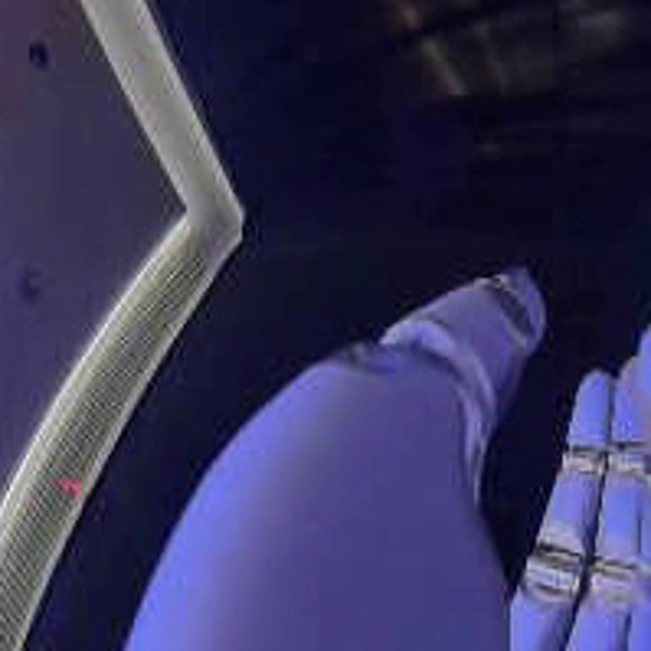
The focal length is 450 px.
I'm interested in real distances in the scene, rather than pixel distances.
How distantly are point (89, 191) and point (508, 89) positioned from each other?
4.404 ft

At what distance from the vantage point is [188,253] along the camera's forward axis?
66.32 inches

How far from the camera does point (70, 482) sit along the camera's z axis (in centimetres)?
129.2

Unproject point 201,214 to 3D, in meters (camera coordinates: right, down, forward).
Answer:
(-0.485, -0.350, 1.725)

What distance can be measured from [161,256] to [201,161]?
33.8 cm

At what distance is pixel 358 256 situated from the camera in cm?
122.0

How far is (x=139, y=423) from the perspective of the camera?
141.4 centimetres

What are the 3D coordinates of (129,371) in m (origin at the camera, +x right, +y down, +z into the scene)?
(-0.682, 0.099, 1.492)

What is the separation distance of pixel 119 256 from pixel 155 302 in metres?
0.18

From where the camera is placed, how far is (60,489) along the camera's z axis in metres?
1.26

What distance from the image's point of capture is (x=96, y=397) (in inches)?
55.26

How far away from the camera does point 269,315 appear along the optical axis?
4.269 feet

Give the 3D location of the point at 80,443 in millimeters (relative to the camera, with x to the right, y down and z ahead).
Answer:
(-811, 259, 1342)

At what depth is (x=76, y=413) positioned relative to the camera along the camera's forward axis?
1352mm

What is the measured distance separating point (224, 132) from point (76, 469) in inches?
45.81

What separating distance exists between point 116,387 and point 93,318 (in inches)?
7.96

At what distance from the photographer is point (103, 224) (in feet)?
4.88

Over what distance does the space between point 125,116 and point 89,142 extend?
6.05 inches
